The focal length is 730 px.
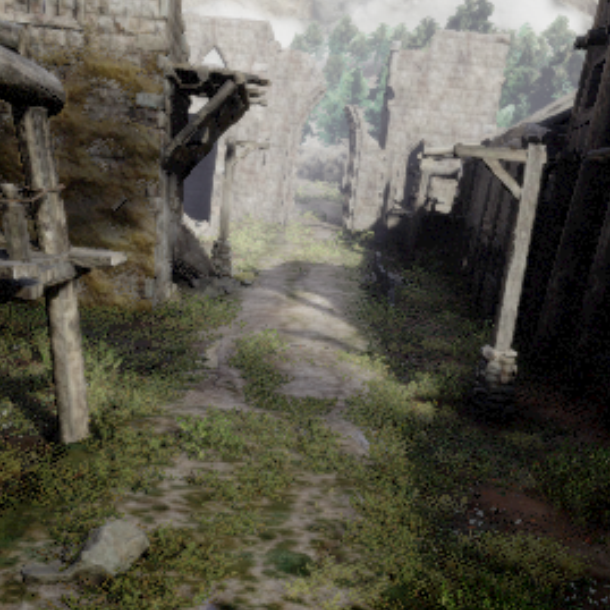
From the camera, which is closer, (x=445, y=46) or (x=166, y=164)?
(x=166, y=164)

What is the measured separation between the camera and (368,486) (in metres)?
9.22

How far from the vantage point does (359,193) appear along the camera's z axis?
143 feet

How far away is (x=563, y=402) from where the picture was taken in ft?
49.0

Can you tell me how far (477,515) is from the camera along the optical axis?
891 cm

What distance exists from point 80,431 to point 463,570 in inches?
226

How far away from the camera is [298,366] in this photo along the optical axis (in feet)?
50.2

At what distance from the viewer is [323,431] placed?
35.9ft

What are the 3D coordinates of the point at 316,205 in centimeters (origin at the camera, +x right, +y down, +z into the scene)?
(76, -689, 5456)

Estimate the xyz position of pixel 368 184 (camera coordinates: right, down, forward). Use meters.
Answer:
(3.60, -6.61, 43.39)

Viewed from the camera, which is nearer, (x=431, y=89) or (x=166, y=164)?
(x=166, y=164)

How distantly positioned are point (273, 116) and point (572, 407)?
31.8 m

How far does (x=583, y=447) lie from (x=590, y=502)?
118 inches

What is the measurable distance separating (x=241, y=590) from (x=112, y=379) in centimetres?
820

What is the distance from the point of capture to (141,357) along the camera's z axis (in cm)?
1519

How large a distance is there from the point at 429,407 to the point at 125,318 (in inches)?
347

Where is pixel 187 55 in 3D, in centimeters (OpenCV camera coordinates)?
(-361, -735, 2317)

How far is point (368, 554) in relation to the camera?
7.29 metres

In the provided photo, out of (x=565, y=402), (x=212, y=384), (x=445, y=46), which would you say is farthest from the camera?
(x=445, y=46)

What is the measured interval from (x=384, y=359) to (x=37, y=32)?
38.1 ft

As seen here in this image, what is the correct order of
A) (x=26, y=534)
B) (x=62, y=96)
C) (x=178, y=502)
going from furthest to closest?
(x=62, y=96), (x=178, y=502), (x=26, y=534)

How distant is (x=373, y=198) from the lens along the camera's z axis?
43.5 meters
